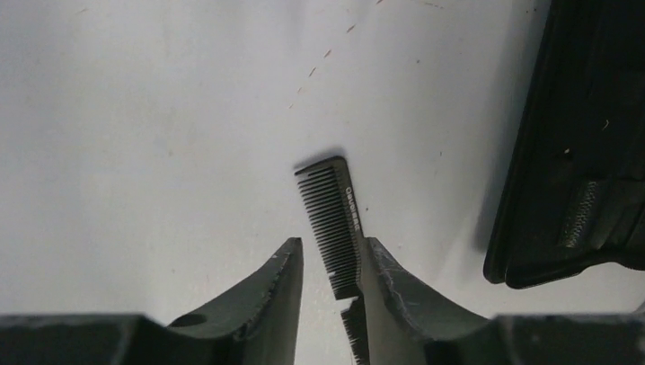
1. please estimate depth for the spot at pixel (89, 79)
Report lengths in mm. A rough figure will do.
171 mm.
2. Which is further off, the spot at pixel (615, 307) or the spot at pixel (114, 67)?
The spot at pixel (615, 307).
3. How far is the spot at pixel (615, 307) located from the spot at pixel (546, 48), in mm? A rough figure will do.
271 mm.
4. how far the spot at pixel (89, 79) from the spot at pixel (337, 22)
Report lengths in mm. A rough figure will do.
112 mm.
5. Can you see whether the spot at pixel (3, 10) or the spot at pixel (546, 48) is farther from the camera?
The spot at pixel (546, 48).
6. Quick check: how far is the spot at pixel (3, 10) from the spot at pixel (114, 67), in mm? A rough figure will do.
41 mm.
